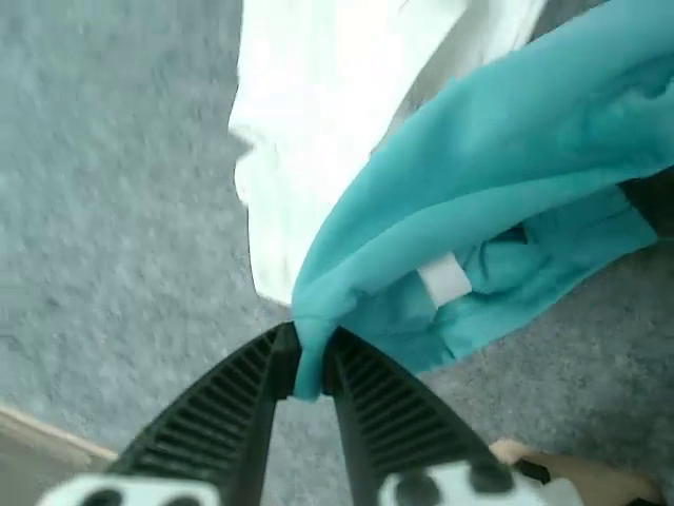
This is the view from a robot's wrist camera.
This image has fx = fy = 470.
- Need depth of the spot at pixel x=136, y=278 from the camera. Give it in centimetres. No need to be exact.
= 28
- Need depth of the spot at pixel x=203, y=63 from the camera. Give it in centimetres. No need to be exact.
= 26
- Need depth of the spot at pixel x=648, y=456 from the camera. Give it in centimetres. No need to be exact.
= 22
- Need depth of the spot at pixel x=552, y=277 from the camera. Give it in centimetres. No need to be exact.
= 20
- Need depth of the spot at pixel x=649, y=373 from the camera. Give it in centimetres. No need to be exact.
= 22
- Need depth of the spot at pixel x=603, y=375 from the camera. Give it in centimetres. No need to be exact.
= 22
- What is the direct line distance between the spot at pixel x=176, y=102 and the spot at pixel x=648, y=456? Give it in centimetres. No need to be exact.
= 29
